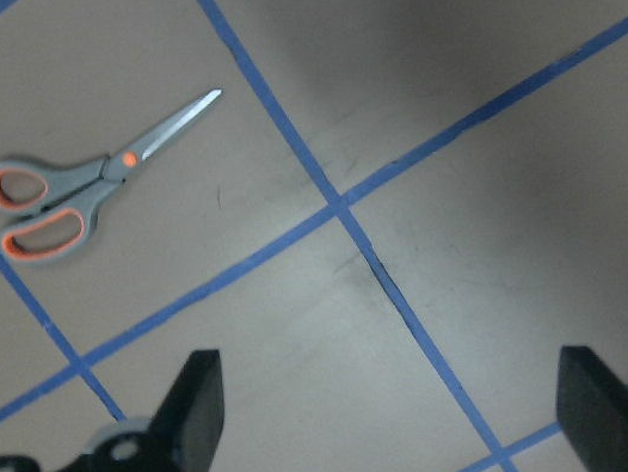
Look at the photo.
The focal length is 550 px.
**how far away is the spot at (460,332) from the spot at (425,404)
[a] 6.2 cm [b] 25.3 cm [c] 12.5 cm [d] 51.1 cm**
a

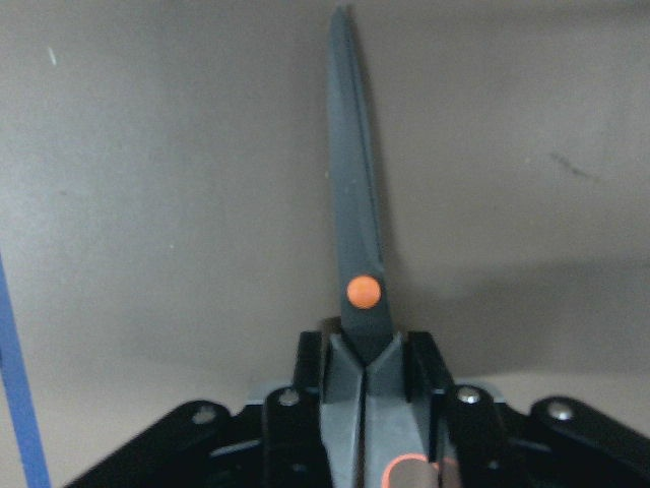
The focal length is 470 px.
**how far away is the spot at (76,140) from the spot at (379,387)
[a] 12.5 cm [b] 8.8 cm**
a

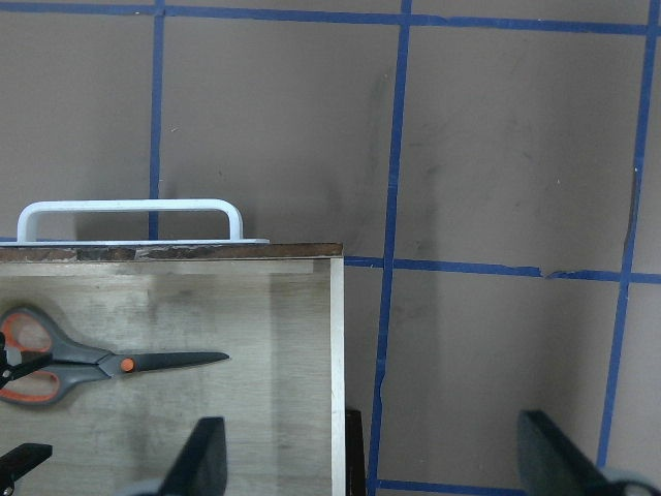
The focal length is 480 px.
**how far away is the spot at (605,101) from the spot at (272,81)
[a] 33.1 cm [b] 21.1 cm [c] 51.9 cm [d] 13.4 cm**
a

